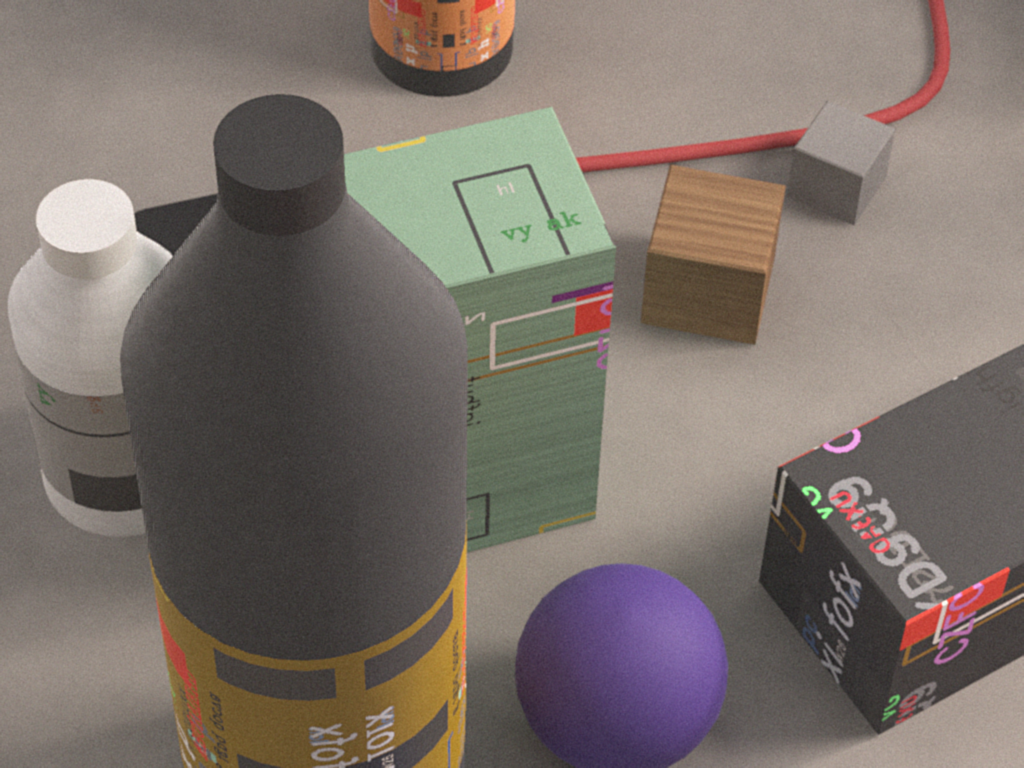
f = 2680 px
The bottle seen at (82, 349) or the surface at (916, 95), which one's closer?
1) the bottle seen at (82, 349) 2) the surface at (916, 95)
=> 1
The surface at (107, 760) or the surface at (204, 467), which one's closer?
1) the surface at (204, 467) 2) the surface at (107, 760)
=> 1
The surface at (572, 325) or the surface at (1001, 48), which one's closer?
1) the surface at (572, 325) 2) the surface at (1001, 48)
=> 1
i need the depth for the block seen at (711, 254)
1) 951 millimeters 2) 264 millimeters 3) 501 millimeters
=> 1
So how far away from us is the surface at (821, 224) in this picture?
1) 1017 millimeters 2) 1664 millimeters
=> 1
How far is the bottle seen at (82, 349) away from the block seen at (711, 254)?
1) 116 millimeters 2) 233 millimeters
=> 2
How far into the scene is the surface at (733, 698), counting from the camera?
1) 600 millimeters 2) 890 millimeters 3) 1321 millimeters 4) 404 millimeters
=> 2
Roughly how far is the surface at (107, 760) from the surface at (204, 467) in the actual scene?
1) 246 millimeters 2) 515 millimeters
=> 1
